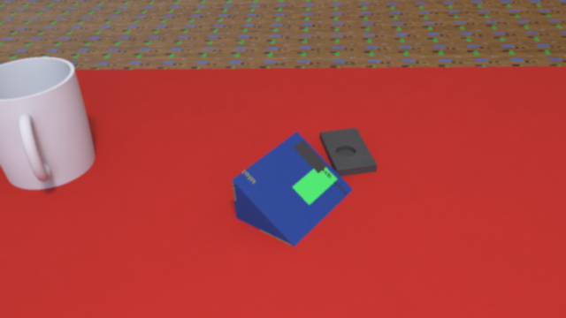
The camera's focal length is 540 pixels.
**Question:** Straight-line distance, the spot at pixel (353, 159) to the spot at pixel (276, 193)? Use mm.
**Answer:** 100 mm

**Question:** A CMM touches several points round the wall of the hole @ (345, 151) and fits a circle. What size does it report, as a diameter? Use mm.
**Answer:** 20 mm

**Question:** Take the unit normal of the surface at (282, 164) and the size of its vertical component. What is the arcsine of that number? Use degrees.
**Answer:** 56 degrees

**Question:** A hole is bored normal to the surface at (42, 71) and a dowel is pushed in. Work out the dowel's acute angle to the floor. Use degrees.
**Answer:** 0 degrees

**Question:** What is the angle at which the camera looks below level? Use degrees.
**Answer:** 34 degrees

